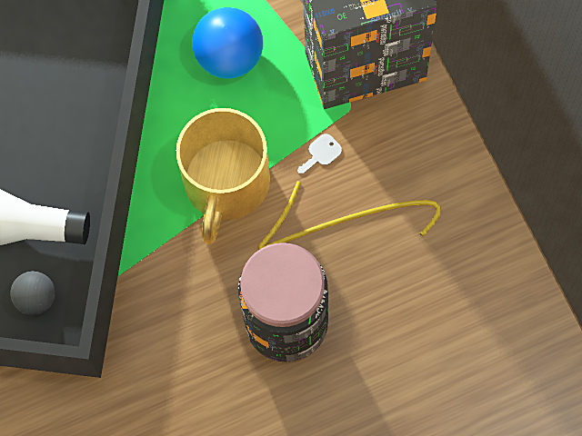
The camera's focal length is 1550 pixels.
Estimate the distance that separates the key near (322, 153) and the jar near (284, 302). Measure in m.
It's about 0.23 meters.

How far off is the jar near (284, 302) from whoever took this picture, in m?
That's 1.28 meters.

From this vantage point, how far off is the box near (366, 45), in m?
The box near (366, 45) sits about 1.36 meters away.

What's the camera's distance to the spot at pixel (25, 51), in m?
1.50 meters from the camera.

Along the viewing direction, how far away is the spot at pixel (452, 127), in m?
Somewhere near 1.47 meters.

